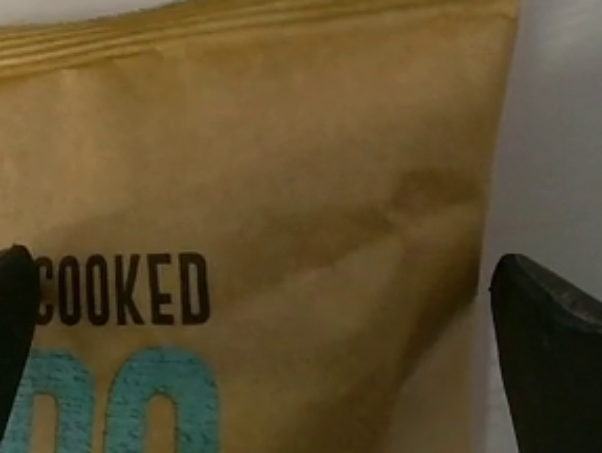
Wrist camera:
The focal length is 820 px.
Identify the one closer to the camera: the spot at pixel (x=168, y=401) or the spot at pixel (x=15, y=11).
That's the spot at pixel (x=168, y=401).
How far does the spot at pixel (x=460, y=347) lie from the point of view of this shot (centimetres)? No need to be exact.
I'd say 16 centimeters.
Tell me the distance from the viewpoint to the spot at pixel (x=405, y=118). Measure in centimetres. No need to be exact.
It's about 15 centimeters away.
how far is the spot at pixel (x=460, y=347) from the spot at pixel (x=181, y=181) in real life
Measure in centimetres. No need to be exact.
Straight line: 6 centimeters.
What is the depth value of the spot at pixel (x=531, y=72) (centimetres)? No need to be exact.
Around 16 centimeters.
